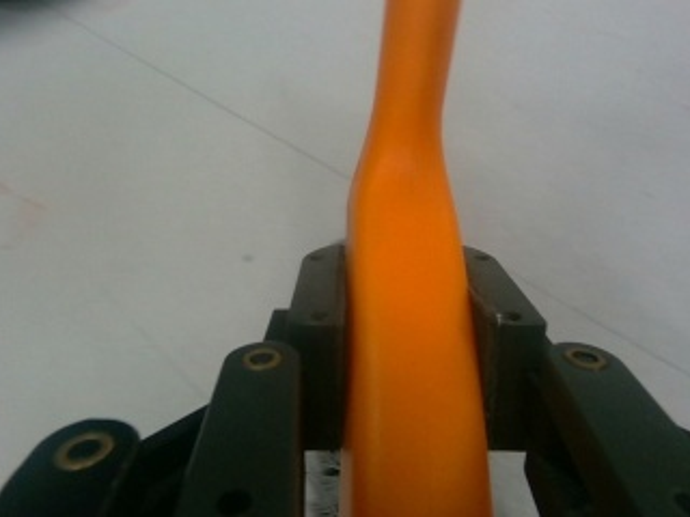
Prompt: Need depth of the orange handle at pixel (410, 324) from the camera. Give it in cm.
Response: around 8.3 cm

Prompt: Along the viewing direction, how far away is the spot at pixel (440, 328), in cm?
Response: around 8.3 cm

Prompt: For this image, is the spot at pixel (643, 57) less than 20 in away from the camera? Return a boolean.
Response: true

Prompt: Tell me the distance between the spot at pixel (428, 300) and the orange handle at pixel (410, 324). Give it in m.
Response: around 0.006 m

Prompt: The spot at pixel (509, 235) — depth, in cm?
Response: around 15.5 cm

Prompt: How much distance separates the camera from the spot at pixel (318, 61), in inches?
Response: around 8.4 in

